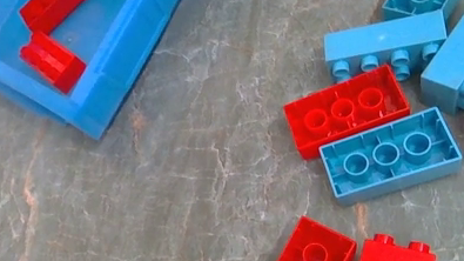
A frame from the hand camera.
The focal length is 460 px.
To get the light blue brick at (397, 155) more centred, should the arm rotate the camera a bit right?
Yes

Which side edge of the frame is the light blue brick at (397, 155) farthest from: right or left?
Left

